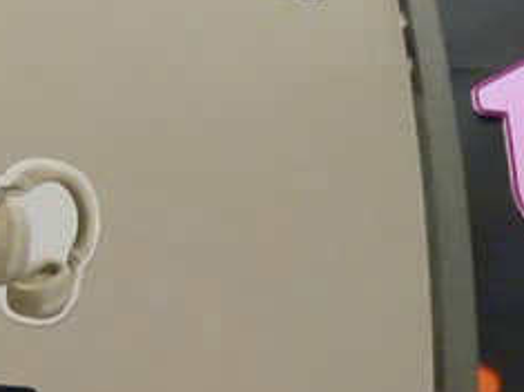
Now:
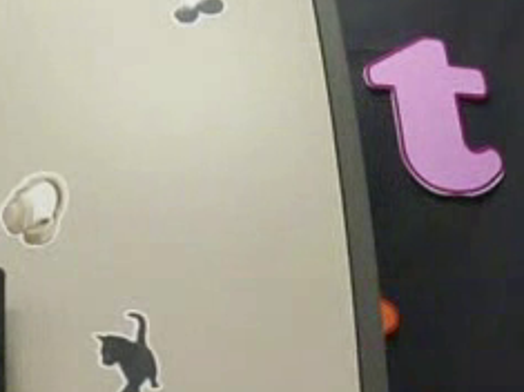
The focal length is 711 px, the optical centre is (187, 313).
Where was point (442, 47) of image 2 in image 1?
out of view
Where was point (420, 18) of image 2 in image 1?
out of view
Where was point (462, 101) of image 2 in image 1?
out of view
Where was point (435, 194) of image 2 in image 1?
out of view
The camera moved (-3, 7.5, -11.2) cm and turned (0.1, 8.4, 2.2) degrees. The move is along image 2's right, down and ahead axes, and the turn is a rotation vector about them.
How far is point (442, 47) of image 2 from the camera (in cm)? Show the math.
In image 1: out of view, so can't triangulate
Depth ≈ 99.3 cm
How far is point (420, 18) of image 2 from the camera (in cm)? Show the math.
In image 1: out of view, so can't triangulate
Depth ≈ 101.5 cm
